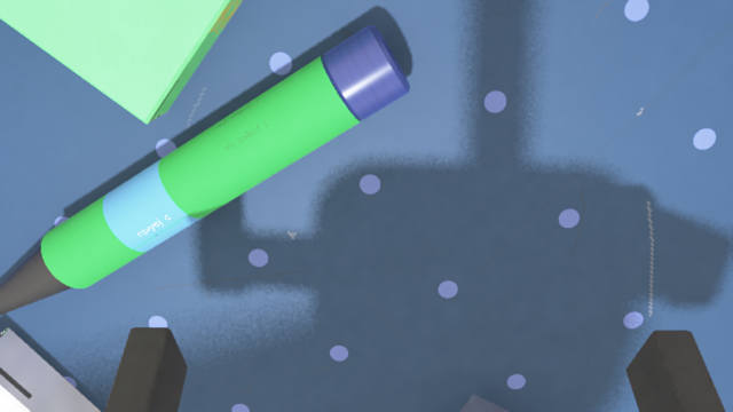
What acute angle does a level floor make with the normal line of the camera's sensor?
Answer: 69°
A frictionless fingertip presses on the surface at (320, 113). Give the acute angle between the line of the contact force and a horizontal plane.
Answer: 82°
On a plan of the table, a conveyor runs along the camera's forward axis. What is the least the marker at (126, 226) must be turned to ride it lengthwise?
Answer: 54°
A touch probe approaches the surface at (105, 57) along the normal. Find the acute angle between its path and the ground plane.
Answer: 90°
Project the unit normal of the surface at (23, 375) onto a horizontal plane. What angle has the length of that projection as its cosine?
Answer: 0°
